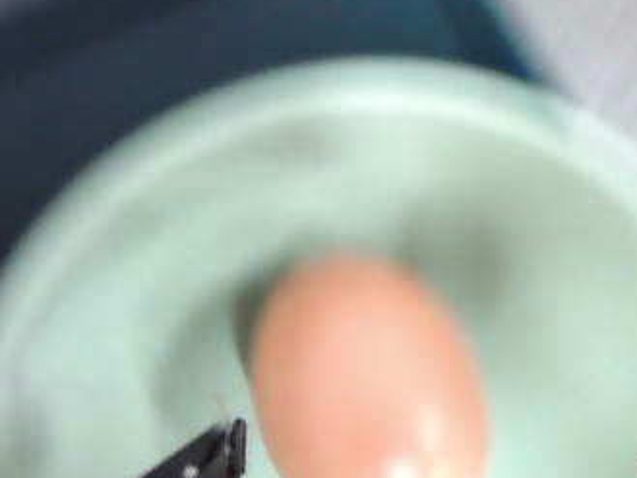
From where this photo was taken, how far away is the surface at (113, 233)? 0.160 meters
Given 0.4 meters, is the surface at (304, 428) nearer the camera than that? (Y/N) Y
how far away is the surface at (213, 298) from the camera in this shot 0.185 meters
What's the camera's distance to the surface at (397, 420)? 0.179 meters
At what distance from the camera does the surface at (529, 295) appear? 0.192 meters
